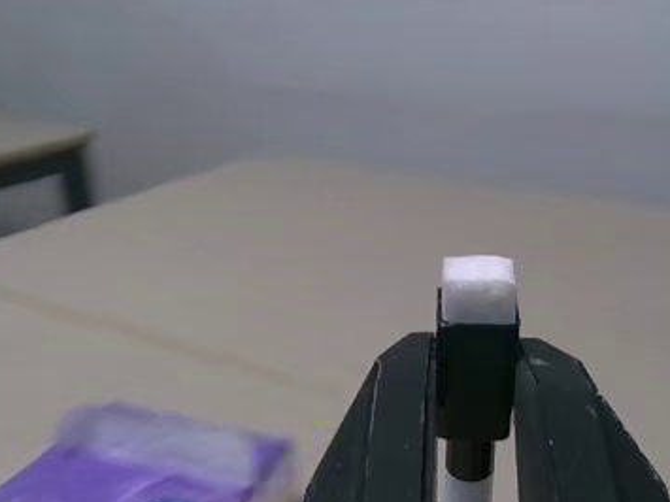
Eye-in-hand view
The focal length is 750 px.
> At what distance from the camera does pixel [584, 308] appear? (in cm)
It's 67.7 centimeters away.
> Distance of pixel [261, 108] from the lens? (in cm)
Around 162.8 centimeters.
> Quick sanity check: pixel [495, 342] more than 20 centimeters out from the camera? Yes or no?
No
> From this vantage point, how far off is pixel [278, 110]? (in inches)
63.0 inches, roughly.
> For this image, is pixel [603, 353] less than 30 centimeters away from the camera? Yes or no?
No
